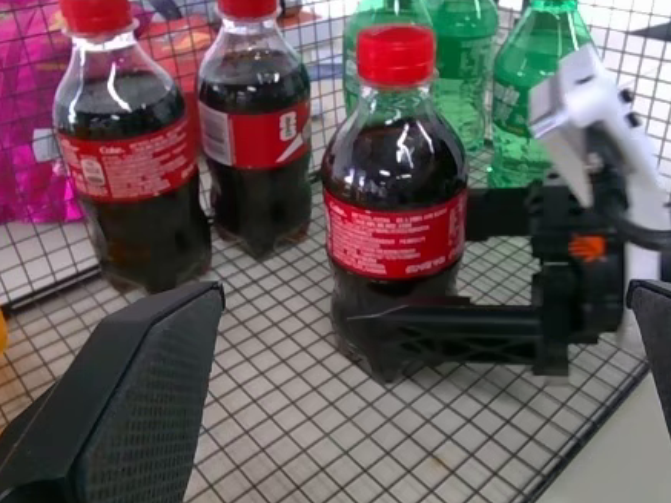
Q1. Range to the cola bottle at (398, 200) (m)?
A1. 0.235

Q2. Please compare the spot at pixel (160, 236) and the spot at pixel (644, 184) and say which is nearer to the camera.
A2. spot at pixel (644, 184)

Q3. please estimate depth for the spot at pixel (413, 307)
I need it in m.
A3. 0.253

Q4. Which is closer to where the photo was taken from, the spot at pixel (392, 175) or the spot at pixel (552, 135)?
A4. spot at pixel (552, 135)

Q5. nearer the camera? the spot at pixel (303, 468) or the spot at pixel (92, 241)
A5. spot at pixel (303, 468)

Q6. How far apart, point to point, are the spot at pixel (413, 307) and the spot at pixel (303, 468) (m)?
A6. 0.081

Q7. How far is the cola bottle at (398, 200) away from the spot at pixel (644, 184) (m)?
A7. 0.088

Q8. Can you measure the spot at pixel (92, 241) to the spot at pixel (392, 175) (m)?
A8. 0.172

